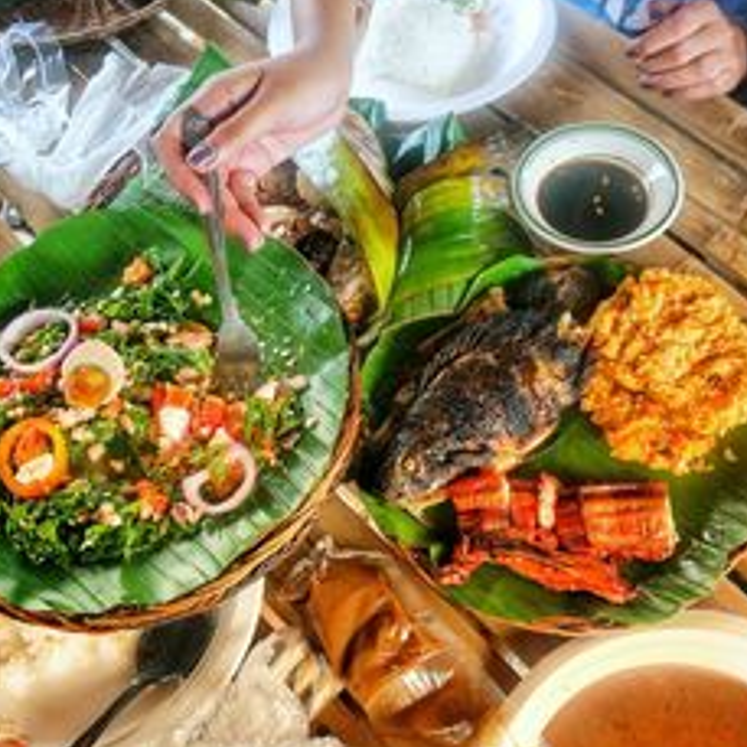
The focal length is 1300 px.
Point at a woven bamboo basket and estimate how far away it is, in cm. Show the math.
Pixel: (210, 588)
Edge pixels: (21, 621), (357, 445)
Apparent size = √((357 - 21)² + (621 - 445)²) = 379 px
Physical size ≈ 21.7 cm
Distance from the camera = focal length · physical size / apparent size = 1300 · 21.7 / 379 = 74.4 cm
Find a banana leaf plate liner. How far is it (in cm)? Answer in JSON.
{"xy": [177, 559], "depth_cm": 75.9}
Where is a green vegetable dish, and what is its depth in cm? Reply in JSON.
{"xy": [119, 425], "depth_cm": 82.7}
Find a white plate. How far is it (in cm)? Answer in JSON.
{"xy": [729, 650], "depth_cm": 77.3}
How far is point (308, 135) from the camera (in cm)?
96.7
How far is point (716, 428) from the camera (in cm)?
81.5
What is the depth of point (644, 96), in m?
1.062
